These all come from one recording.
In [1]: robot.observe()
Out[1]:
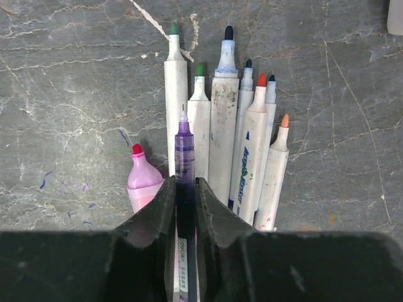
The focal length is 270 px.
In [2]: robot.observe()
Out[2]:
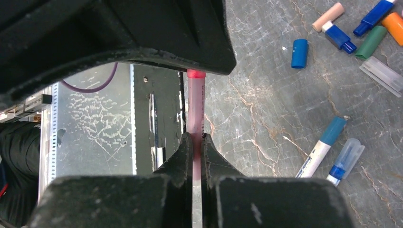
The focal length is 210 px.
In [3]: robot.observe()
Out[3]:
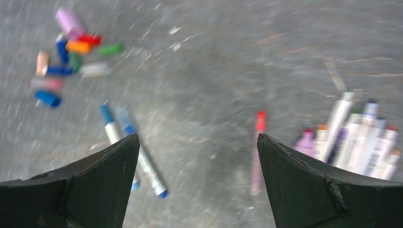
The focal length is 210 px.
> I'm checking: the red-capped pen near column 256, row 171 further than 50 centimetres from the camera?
no
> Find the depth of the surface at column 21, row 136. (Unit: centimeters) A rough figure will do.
about 30 centimetres
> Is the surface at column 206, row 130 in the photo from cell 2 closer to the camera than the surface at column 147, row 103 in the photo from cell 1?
no
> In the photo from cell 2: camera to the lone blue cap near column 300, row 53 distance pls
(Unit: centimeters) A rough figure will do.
about 23 centimetres
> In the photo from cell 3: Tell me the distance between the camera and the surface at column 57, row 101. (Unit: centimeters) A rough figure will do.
about 29 centimetres
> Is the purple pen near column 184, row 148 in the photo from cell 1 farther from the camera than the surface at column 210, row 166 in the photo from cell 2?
yes
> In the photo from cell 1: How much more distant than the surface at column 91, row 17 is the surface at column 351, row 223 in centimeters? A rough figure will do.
about 4 centimetres
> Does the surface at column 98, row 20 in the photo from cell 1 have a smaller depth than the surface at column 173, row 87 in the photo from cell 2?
yes
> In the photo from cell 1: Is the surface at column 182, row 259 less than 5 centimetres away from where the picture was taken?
no
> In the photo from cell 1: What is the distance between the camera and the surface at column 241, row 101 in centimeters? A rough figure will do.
about 15 centimetres
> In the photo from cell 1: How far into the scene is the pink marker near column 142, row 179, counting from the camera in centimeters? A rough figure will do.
about 16 centimetres
